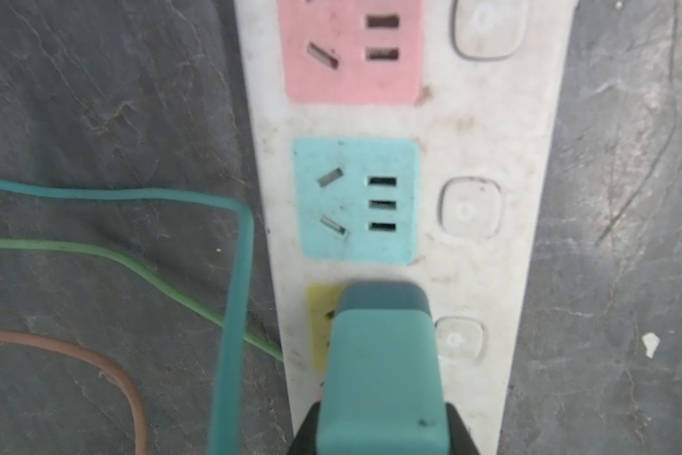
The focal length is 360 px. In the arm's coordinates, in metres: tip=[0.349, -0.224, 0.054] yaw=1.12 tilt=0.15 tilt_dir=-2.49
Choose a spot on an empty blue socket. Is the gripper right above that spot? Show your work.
Empty blue socket: at (355, 200)
Where the gripper would land: (399, 294)
Offset right in the picture ≈ -0.011 m
Offset up in the picture ≈ 0.048 m
Picture right, in the arm's axes = (cos(yaw), sin(yaw)) = (cos(1.12), sin(1.12)) = (0.436, 0.900)
Picture up, in the arm's axes = (-sin(yaw), cos(yaw)) = (-0.900, 0.436)
Move = offset right * picture right + offset up * picture up = -0.011 * (0.436, 0.900) + 0.048 * (-0.900, 0.436) = (-0.048, 0.011) m
Goal = tip + move = (0.349, -0.224) + (-0.048, 0.011) = (0.301, -0.213) m
Distance to move = sqrt((-0.048)^2 + 0.011^2) = 0.049 m
Lined up (within 0.02 m)? 0.049 >= 0.02, so no
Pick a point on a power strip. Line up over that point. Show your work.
Power strip: at (512, 140)
Where the gripper would land: (399, 294)
Offset right in the picture ≈ 0.029 m
Offset up in the picture ≈ 0.065 m
Picture right, in the arm's axes = (cos(yaw), sin(yaw)) = (cos(1.12), sin(1.12)) = (0.436, 0.900)
Picture up, in the arm's axes = (-sin(yaw), cos(yaw)) = (-0.900, 0.436)
Move = offset right * picture right + offset up * picture up = 0.029 * (0.436, 0.900) + 0.065 * (-0.900, 0.436) = (-0.046, 0.054) m
Goal = tip + move = (0.349, -0.224) + (-0.046, 0.054) = (0.303, -0.170) m
Distance to move = sqrt((-0.046)^2 + 0.054^2) = 0.071 m
Already lined up (within 0.02 m)? 0.071 >= 0.02, so no
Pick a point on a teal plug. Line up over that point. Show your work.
Teal plug: at (383, 365)
Where the gripper would land: (399, 294)
Offset right in the picture ≈ 0.001 m
Offset up in the picture ≈ 0.025 m (measured parallel to the ground, though from here the point appears below the landing spot)
Picture right, in the arm's axes = (cos(yaw), sin(yaw)) = (cos(1.12), sin(1.12)) = (0.436, 0.900)
Picture up, in the arm's axes = (-sin(yaw), cos(yaw)) = (-0.900, 0.436)
Move = offset right * picture right + offset up * picture up = 0.001 * (0.436, 0.900) + 0.025 * (-0.900, 0.436) = (-0.022, 0.012) m
Goal = tip + move = (0.349, -0.224) + (-0.022, 0.012) = (0.327, -0.212) m
Distance to move = sqrt((-0.022)^2 + 0.012^2) = 0.025 m
Already lined up (within 0.02 m)? 0.025 >= 0.02, so no
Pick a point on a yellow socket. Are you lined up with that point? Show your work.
Yellow socket: at (318, 328)
Where the gripper would land: (399, 294)
Offset right in the picture ≈ -0.024 m
Offset up in the picture ≈ 0.006 m (measured parallel to the ground, though from here the point appears below the landing spot)
Picture right, in the arm's axes = (cos(yaw), sin(yaw)) = (cos(1.12), sin(1.12)) = (0.436, 0.900)
Picture up, in the arm's axes = (-sin(yaw), cos(yaw)) = (-0.900, 0.436)
Move = offset right * picture right + offset up * picture up = -0.024 * (0.436, 0.900) + 0.006 * (-0.900, 0.436) = (-0.016, -0.019) m
Goal = tip + move = (0.349, -0.224) + (-0.016, -0.019) = (0.333, -0.243) m
Distance to move = sqrt((-0.016)^2 + (-0.019)^2) = 0.025 m
Lined up (within 0.02 m)? 0.025 >= 0.02, so no
